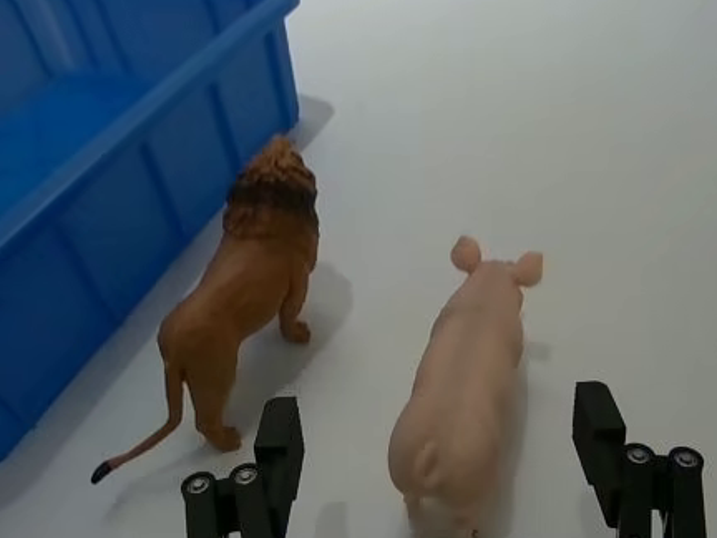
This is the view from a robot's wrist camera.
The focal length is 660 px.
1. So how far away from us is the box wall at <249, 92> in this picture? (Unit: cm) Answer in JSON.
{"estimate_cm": 30.6}
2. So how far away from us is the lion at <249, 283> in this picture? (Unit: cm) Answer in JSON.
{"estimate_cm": 21.2}
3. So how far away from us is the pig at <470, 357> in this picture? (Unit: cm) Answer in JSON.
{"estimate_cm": 19.0}
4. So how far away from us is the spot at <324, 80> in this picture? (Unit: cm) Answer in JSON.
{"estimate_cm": 38.4}
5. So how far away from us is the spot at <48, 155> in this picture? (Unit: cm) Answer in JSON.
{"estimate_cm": 34.9}
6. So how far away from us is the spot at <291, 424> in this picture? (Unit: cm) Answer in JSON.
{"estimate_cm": 16.7}
